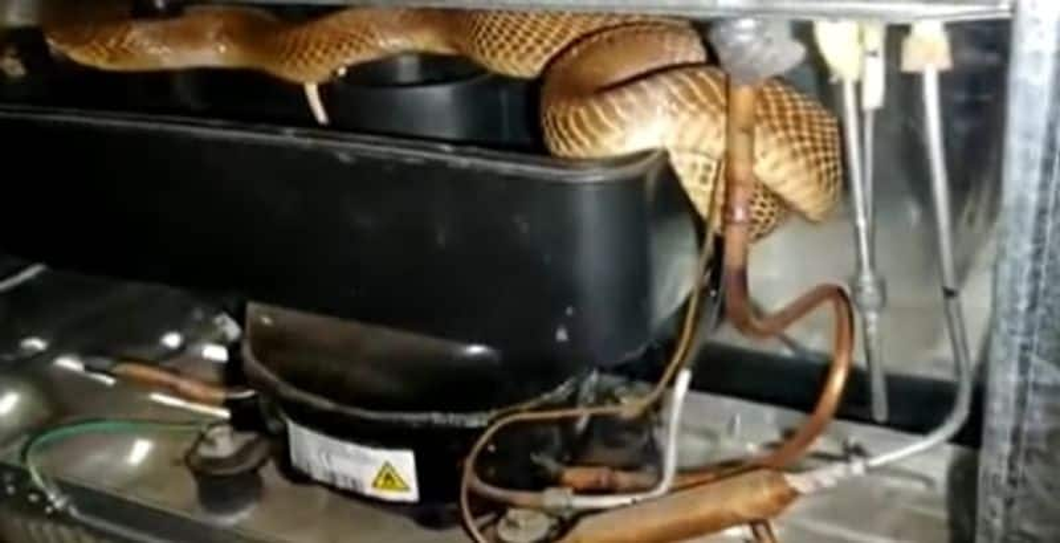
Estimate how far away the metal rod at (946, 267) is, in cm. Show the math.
Edges: (938, 70), (883, 466)
True size ≈ 19.0 cm
Apparent size = √((938 − 883)² + (466 − 70)²) = 400 px
Focal length ≈ 1410 px
Distance from the camera = focal length × true size / apparent size = 1410 × 19.0 / 400 = 67.0 cm
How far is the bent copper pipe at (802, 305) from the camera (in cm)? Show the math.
Edges: (732, 78), (797, 461)
True size ≈ 19.0 cm
Apparent size = √((797 − 732)² + (461 − 78)²) = 388 px
Distance from the camera = focal length × true size / apparent size = 1410 × 19.0 / 388 = 69.0 cm
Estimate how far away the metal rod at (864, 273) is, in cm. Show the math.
Edges: (853, 81), (877, 422)
True size ≈ 16.0 cm
Apparent size = √((877 − 853)² + (422 − 81)²) = 342 px
Distance from the camera = focal length × true size / apparent size = 1410 × 16.0 / 342 = 66.0 cm
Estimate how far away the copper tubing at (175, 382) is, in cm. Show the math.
Edges: (112, 365), (227, 399)
True size ≈ 8.3 cm
Apparent size = √((227 − 112)² + (399 − 365)²) = 120 px
Distance from the camera = focal length × true size / apparent size = 1410 × 8.3 / 120 = 97.5 cm
